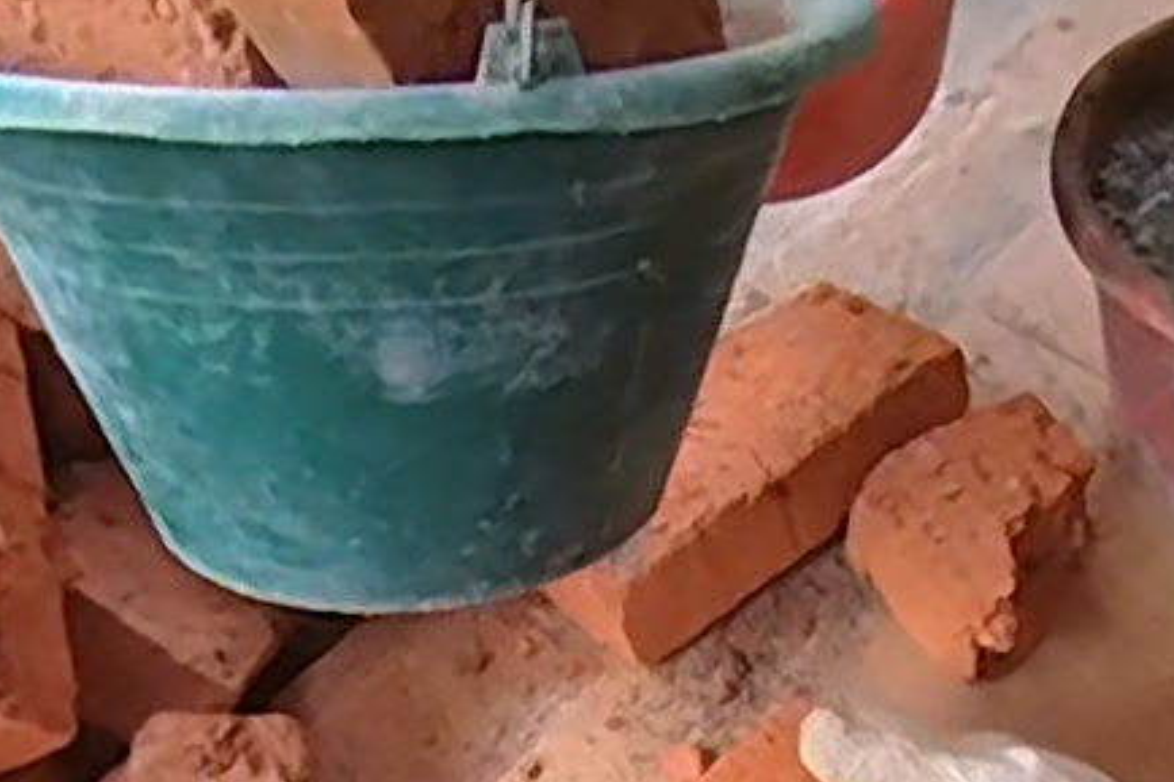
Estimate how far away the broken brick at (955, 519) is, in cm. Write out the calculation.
Edge pixels: (894, 620), (1078, 436)
True size ~ 11.0 cm
Apparent size = sqrt((1078 - 894)**2 + (620 - 436)**2) = 260 px
Focal length ~ 1630 px
Distance from the camera = focal length * true size / apparent size = 1630 * 11.0 / 260 = 69.0 cm
